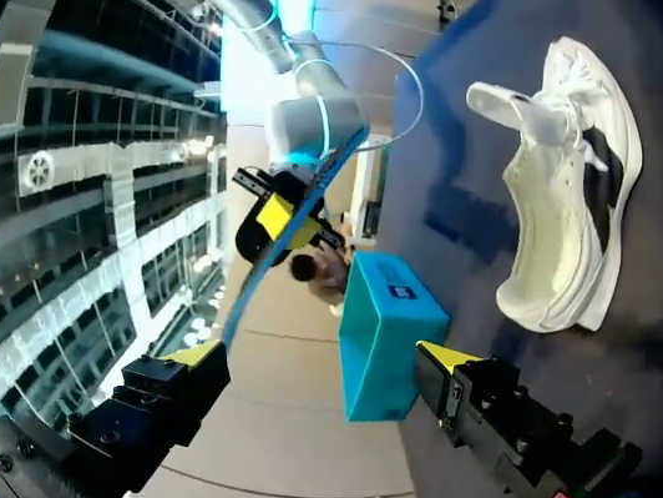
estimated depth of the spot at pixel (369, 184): 184cm
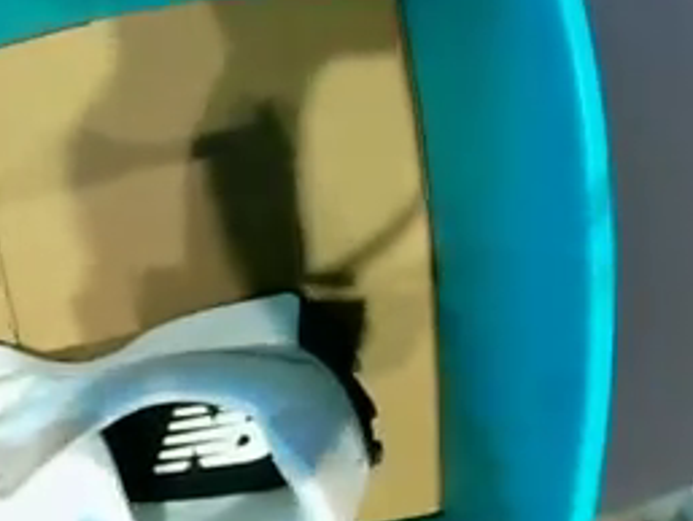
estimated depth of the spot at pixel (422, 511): 30cm
